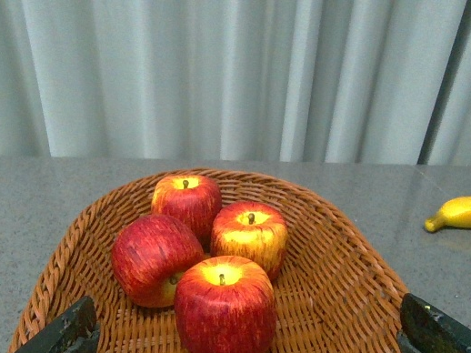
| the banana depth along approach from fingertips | 11.7 inches |
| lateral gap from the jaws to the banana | right: 11.8 inches |
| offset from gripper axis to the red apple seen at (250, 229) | right: 1.0 inches, down: 3.1 inches |
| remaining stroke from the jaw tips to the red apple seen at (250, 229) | 6.7 inches |
